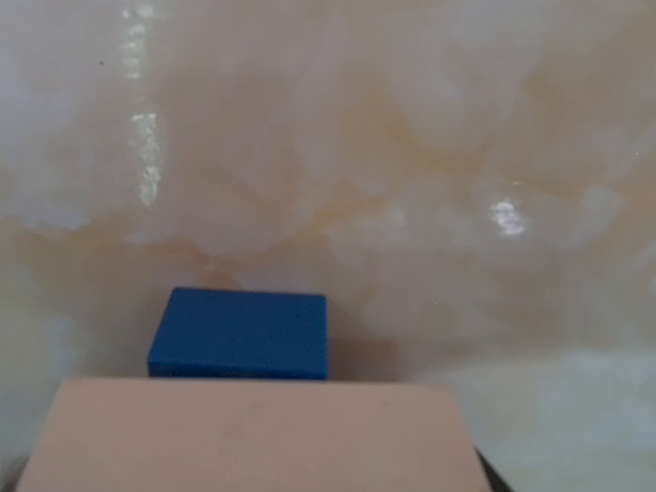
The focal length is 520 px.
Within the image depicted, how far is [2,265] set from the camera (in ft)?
0.334

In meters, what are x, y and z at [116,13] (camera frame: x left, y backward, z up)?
(0.036, -0.078, 0.036)

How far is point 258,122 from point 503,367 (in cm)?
7.0

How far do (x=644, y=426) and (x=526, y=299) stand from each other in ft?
0.134

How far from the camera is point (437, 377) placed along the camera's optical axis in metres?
0.119

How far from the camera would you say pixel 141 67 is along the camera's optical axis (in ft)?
0.273

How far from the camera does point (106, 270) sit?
103 mm

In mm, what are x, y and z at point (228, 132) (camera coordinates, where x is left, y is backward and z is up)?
(18, -90, 19)

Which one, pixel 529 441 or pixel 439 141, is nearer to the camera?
pixel 439 141

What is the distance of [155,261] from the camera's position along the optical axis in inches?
4.03

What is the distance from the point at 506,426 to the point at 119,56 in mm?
108

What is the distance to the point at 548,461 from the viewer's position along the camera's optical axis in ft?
0.431

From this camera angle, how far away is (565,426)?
4.97 inches

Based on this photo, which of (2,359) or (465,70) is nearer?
(465,70)

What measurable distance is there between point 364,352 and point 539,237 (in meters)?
0.040

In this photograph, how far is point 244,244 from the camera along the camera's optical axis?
0.332 ft

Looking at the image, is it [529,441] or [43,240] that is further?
[529,441]
